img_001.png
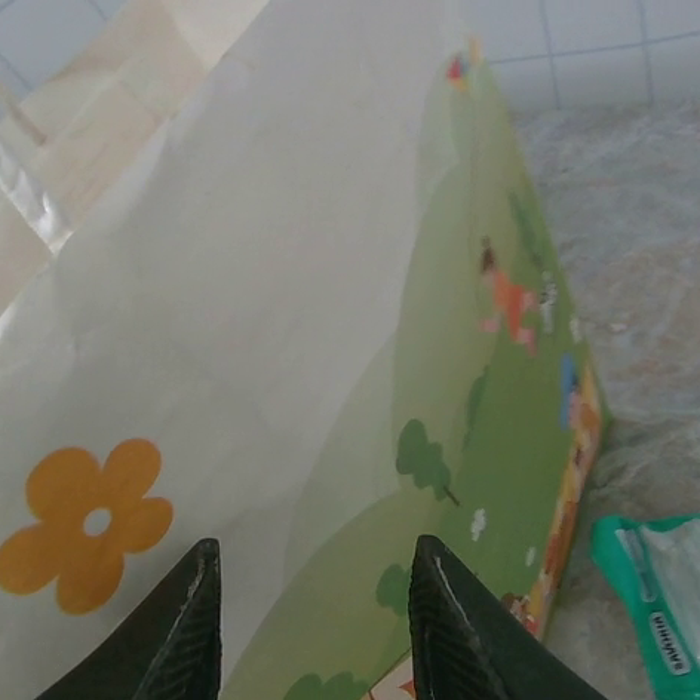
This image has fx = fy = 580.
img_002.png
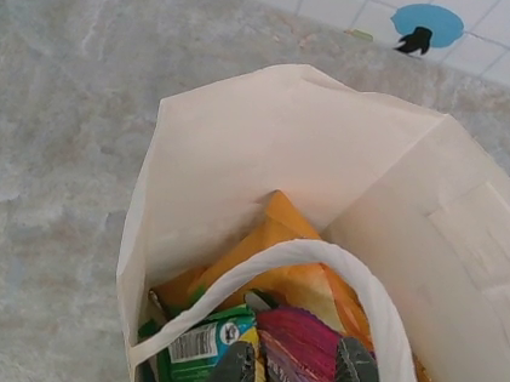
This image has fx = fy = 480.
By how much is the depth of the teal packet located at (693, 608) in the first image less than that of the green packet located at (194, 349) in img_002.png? 4.4 centimeters.
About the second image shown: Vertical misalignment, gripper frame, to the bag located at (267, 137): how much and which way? Up: 0.4 centimeters.
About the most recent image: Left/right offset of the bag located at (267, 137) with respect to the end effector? Left: 1.1 centimeters.
